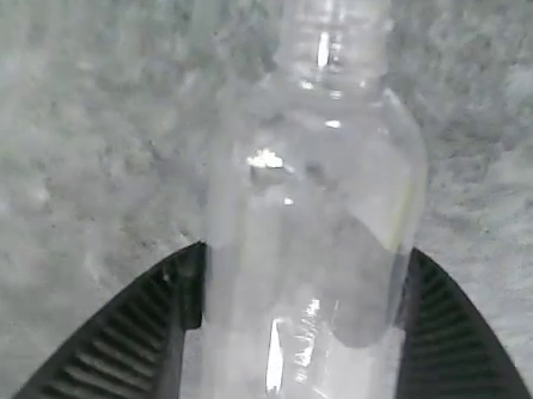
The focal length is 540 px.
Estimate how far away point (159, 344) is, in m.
0.098
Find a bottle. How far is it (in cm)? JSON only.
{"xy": [318, 157], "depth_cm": 13.2}
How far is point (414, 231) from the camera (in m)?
0.154
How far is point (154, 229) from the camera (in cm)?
15.1
